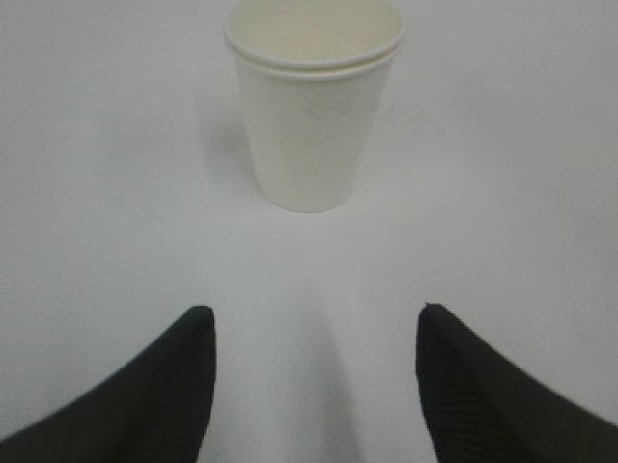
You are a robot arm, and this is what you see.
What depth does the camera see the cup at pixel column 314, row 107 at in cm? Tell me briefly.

The cup at pixel column 314, row 107 sits about 17.5 cm away.

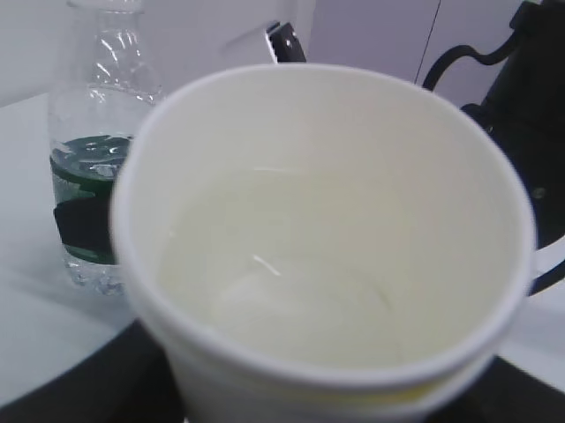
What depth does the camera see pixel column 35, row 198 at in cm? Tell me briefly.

Pixel column 35, row 198 sits about 30.2 cm away.

